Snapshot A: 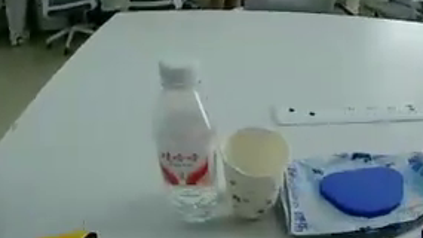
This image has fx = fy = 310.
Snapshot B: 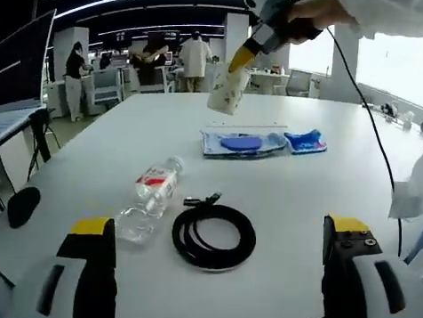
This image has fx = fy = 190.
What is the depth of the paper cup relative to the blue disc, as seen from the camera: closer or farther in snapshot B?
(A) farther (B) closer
B
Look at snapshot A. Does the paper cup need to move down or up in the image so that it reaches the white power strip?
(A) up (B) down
A
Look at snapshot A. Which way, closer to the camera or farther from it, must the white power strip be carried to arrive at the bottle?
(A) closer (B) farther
A
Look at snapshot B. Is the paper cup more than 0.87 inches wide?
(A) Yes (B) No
A
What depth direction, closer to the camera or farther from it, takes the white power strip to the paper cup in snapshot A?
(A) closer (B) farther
A
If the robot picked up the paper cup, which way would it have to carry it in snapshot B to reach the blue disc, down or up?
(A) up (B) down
B
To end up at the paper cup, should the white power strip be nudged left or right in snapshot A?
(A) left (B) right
A
